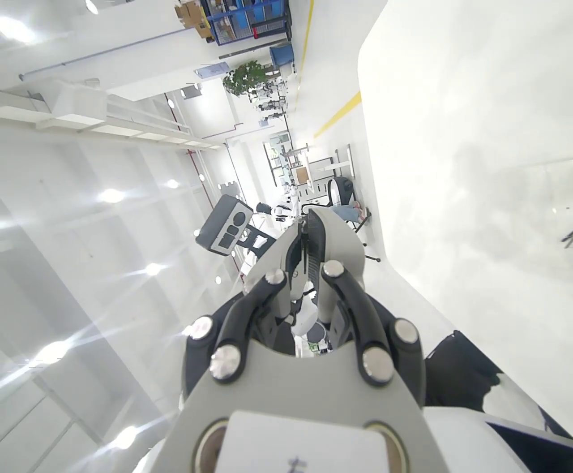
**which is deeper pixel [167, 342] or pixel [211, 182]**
Pixel [211, 182]

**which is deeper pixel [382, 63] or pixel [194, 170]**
Pixel [194, 170]

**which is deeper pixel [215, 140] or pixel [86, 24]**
Pixel [215, 140]

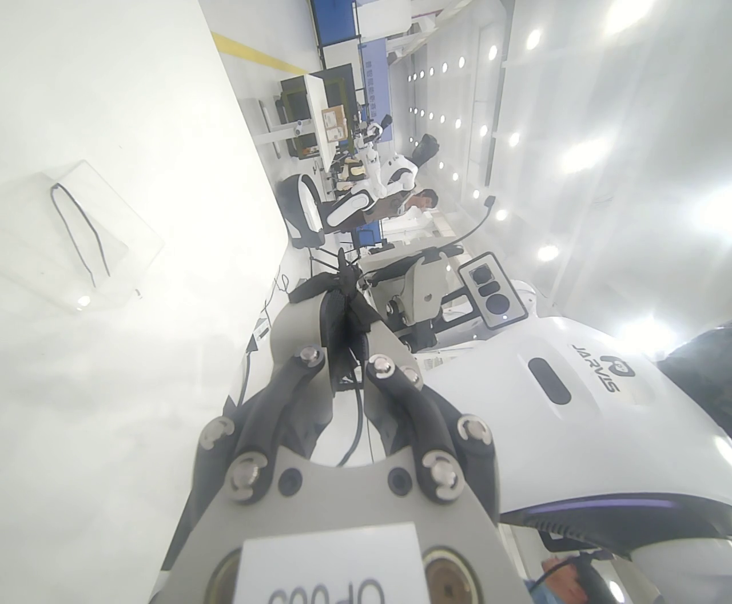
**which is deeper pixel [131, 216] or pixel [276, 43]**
Pixel [276, 43]

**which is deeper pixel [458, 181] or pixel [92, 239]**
Pixel [458, 181]

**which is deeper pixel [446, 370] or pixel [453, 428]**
Pixel [446, 370]

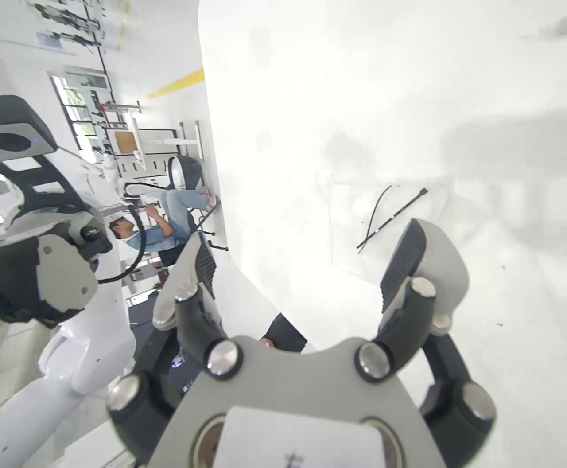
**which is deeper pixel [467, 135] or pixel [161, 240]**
Pixel [161, 240]

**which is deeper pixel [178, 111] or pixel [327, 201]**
Pixel [178, 111]

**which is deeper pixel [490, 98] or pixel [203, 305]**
Pixel [490, 98]

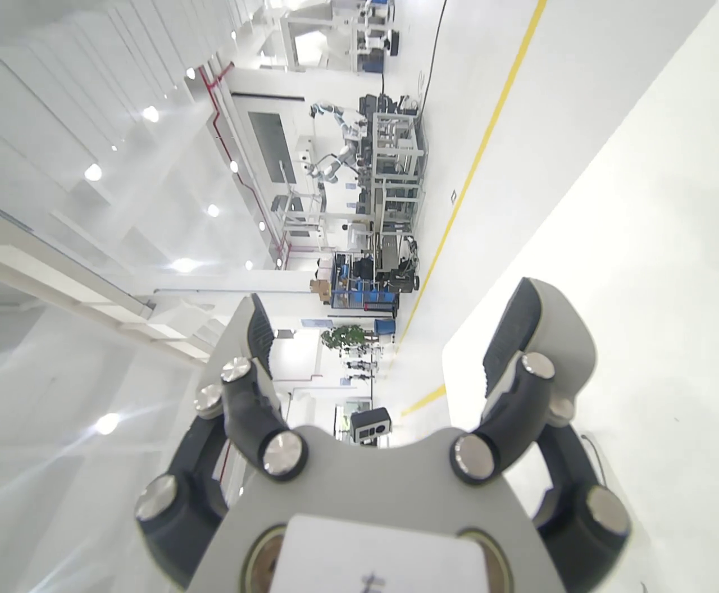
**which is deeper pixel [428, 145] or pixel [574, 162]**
Pixel [428, 145]

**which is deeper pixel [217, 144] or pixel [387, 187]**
Pixel [217, 144]

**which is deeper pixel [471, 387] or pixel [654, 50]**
Pixel [654, 50]

